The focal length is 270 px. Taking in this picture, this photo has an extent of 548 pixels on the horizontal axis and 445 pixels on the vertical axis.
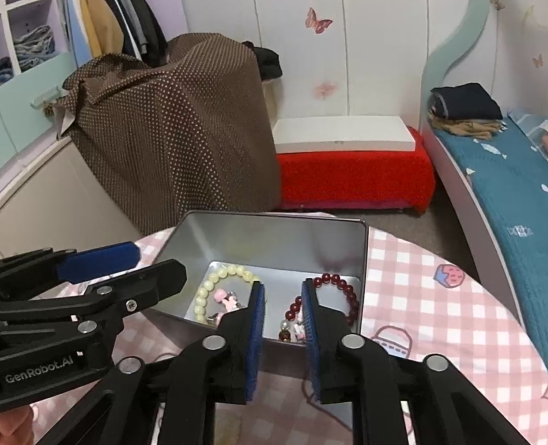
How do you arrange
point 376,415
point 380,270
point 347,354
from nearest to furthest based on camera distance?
point 376,415 < point 347,354 < point 380,270

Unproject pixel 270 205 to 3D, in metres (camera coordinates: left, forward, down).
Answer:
(0.015, 1.115, -0.069)

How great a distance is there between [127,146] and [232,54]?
1.483ft

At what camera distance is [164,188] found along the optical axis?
2.534ft

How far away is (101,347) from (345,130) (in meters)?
1.247

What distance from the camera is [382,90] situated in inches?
46.11

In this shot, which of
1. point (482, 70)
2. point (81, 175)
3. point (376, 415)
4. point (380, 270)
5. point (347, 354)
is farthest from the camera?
point (482, 70)

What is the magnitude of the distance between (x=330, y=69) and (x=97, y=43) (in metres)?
1.046

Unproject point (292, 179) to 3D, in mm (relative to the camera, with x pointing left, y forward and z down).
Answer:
(-79, 1191, -189)

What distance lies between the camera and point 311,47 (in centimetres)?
110.0

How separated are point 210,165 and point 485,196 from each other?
0.828 meters

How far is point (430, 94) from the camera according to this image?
3.486 ft

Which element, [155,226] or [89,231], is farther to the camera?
[155,226]

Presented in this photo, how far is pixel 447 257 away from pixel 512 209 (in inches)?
18.20

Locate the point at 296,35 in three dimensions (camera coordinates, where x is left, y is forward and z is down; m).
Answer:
(-0.103, 1.069, -0.883)

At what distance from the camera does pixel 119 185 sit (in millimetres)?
871

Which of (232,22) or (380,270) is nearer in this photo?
(380,270)

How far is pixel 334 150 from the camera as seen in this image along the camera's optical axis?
1.114 m

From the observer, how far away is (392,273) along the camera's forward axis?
0.222 meters

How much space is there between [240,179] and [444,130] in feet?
2.941

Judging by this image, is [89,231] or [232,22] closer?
[89,231]

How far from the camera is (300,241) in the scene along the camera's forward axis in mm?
210

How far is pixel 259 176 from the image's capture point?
997 millimetres
